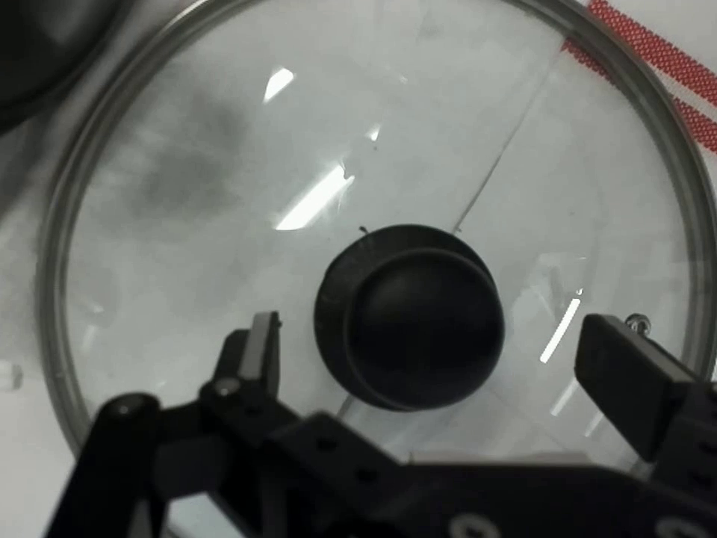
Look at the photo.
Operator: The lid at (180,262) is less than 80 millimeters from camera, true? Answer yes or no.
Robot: No
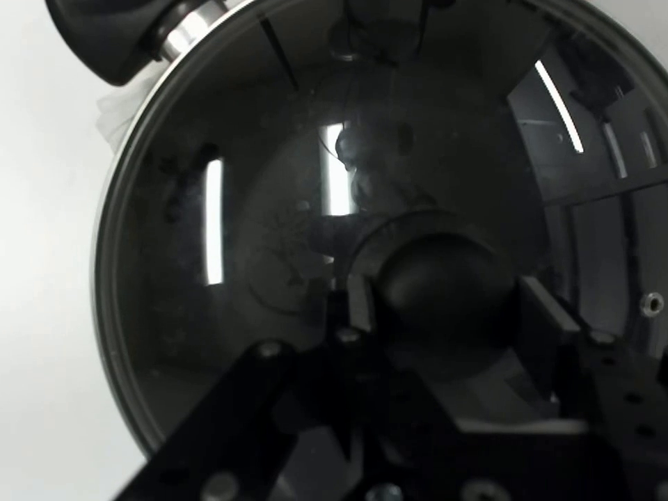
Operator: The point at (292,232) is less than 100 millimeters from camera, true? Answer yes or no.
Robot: No
